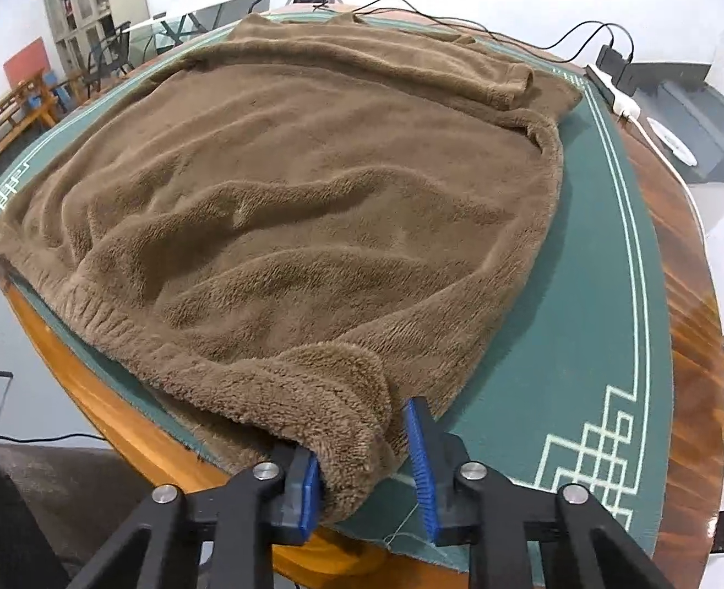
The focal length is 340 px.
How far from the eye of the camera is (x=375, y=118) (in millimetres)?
244

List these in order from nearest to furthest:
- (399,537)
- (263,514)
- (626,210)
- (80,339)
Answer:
1. (263,514)
2. (399,537)
3. (80,339)
4. (626,210)

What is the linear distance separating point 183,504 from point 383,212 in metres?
0.167

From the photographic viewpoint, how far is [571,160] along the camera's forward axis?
260 millimetres

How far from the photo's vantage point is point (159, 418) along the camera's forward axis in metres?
0.128

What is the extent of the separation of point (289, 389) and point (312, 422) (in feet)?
0.049

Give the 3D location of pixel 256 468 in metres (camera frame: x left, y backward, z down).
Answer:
(0.028, -0.077, 0.045)

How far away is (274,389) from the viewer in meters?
0.104

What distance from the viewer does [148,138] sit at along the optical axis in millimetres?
241

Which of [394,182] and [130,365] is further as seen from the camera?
[394,182]

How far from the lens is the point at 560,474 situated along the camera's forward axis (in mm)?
119

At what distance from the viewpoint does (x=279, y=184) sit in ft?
0.606

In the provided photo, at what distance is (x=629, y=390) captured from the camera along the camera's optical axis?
0.141m

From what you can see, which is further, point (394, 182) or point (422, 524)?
point (394, 182)

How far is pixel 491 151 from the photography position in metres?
0.229

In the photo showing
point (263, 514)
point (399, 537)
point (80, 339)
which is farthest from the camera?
point (80, 339)

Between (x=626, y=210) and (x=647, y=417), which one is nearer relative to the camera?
(x=647, y=417)

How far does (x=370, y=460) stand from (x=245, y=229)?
0.444 feet

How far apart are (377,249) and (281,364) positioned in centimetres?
8.2

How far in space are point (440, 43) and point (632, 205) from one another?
283mm

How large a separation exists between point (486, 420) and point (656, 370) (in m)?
0.131

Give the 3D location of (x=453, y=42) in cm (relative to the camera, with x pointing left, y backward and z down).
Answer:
(-12.9, -37.6, -36.9)

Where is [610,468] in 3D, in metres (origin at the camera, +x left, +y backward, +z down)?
(-0.125, -0.118, 0.085)
